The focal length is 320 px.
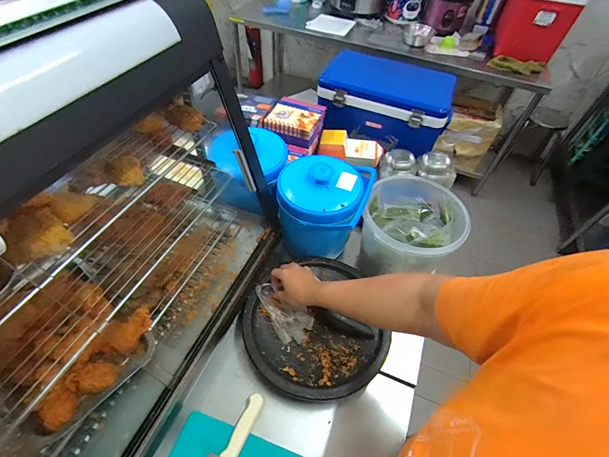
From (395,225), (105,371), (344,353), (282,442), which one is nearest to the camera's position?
(105,371)

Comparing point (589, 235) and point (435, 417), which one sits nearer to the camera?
point (435, 417)

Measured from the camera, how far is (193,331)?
669 millimetres

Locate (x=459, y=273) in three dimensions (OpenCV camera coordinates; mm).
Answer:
(887, 256, 1844)

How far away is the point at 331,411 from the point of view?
708 mm

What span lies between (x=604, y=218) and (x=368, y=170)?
175.8 cm

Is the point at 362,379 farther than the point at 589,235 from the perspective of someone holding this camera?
No

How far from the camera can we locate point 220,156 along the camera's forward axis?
953mm

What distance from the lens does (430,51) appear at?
1.85m

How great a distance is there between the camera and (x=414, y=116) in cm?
115.2

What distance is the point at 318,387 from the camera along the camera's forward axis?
2.227 ft

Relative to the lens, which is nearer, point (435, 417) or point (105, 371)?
point (435, 417)

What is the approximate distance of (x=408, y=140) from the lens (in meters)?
1.25

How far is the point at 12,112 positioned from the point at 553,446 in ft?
1.77

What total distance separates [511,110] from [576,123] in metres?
0.39

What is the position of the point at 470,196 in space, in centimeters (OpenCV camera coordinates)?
(117.1, -22.5, 227.6)

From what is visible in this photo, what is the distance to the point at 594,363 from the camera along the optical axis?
22.5cm

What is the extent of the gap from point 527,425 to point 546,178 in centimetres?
256.6

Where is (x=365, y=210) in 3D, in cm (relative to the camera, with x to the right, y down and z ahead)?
(14.5, -4.3, 77.3)

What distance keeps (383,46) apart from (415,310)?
1854 mm

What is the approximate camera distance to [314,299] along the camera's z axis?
672 millimetres

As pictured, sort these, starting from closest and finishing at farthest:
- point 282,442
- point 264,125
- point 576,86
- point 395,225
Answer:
point 282,442, point 395,225, point 264,125, point 576,86

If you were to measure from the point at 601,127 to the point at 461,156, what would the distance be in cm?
83.3
